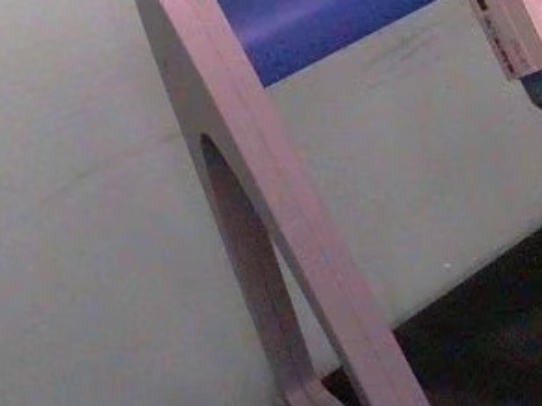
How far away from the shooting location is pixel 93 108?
0.367m

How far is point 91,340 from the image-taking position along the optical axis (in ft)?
1.320

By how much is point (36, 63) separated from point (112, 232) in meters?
0.097

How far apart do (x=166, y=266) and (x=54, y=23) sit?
0.143 meters

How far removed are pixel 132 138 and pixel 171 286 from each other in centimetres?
8.7

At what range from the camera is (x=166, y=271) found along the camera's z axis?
1.331ft

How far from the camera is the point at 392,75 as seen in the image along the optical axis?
420mm

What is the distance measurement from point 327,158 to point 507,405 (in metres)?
0.170

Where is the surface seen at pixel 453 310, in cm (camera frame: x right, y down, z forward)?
(8.9, 5.2, 37.1)

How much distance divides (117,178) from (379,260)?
0.165 m

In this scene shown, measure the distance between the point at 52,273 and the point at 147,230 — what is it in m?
0.054

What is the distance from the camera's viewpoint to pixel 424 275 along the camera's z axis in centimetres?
45.9

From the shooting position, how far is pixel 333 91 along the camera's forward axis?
1.343 ft

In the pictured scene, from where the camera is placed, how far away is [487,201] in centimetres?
46.6

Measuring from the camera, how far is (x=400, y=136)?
43.3 centimetres

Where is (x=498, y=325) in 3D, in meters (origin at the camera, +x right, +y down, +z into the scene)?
(0.101, 0.054, 0.341)

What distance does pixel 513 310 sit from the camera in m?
0.346

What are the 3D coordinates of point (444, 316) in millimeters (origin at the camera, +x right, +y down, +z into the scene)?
(84, 54, 372)
